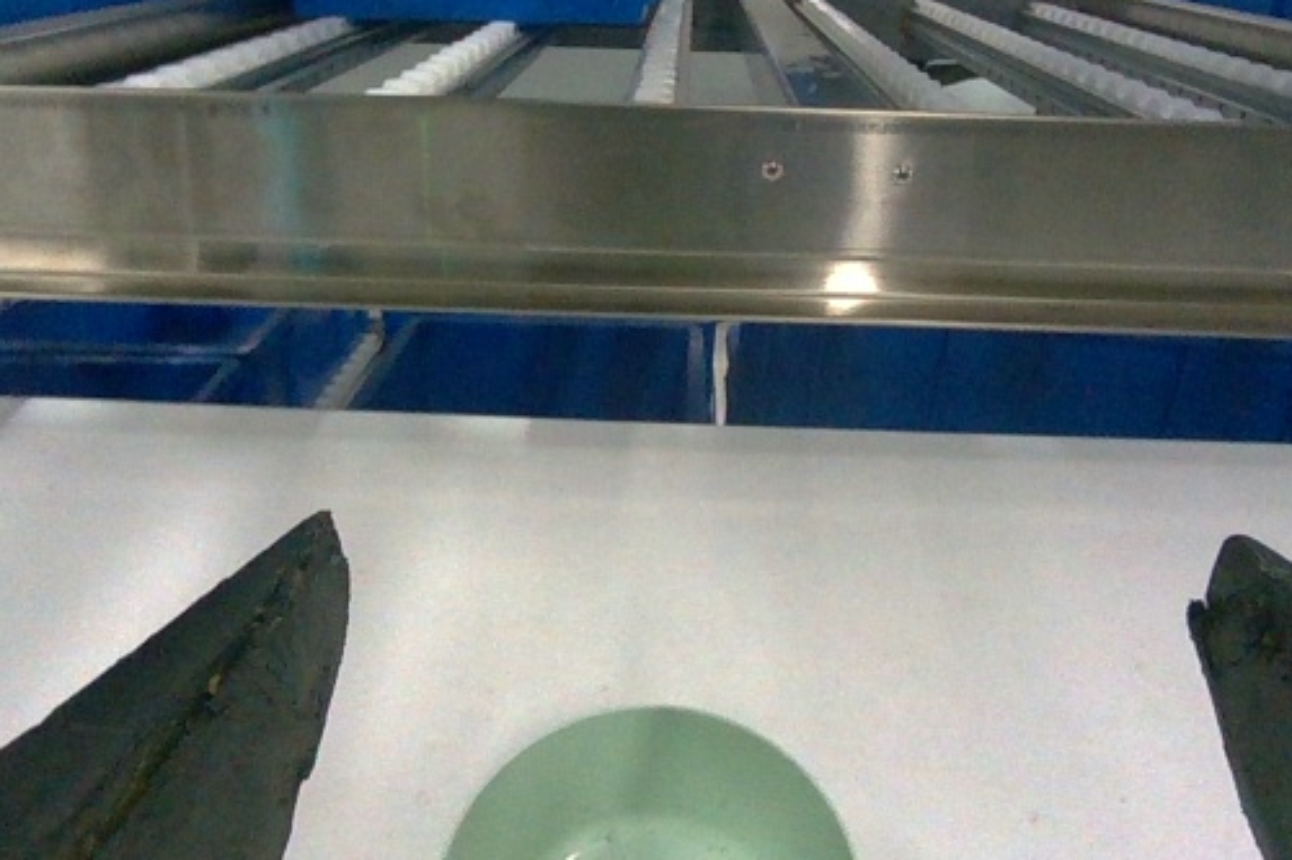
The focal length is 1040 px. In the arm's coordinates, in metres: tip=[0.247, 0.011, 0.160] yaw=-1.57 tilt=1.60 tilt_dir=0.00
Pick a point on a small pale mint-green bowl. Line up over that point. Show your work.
Small pale mint-green bowl: pixel (647, 822)
Spot straight below the gripper: below the picture
Offset right in the picture: about -0.019 m
Offset up in the picture: about 0.148 m
Picture right, in the arm's axes = (cos(yaw), sin(yaw)) = (cos(-1.57), sin(-1.57)) = (0.001, -1.000)
Picture up, in the arm's axes = (-sin(yaw), cos(yaw)) = (1.000, 0.001)
Move = offset right * picture right + offset up * picture up = -0.019 * (0.001, -1.000) + 0.148 * (1.000, 0.001) = (0.148, 0.019) m
New position = tip + move = (0.247, 0.011) + (0.148, 0.019) = (0.395, 0.030) m
Distance to move = sqrt(0.148^2 + 0.019^2) = 0.149 m
Lined up already (within 0.02 m)? 0.149 >= 0.02, so no
